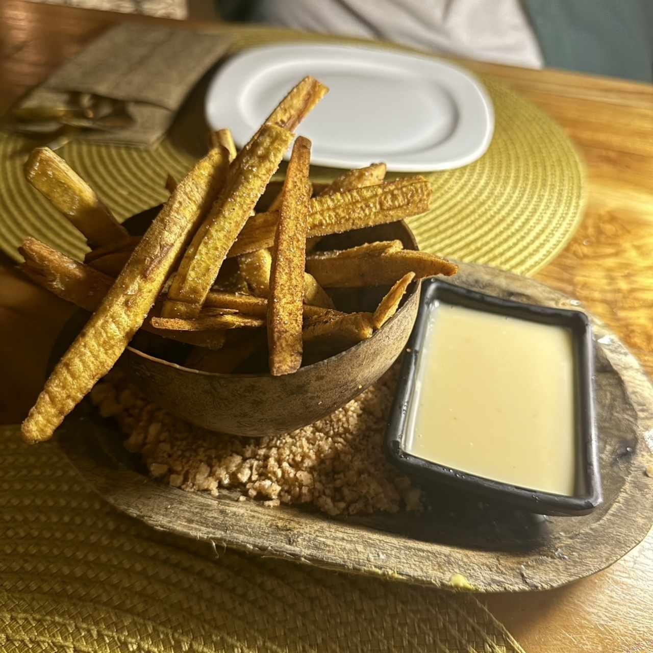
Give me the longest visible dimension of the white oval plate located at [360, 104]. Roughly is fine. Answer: 8 in
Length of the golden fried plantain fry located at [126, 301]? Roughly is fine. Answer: 5 in
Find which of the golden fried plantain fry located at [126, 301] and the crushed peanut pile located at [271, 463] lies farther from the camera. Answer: the crushed peanut pile
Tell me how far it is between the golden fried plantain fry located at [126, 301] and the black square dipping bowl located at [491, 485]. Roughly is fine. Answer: 6 in
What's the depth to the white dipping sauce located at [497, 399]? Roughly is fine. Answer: 15 in
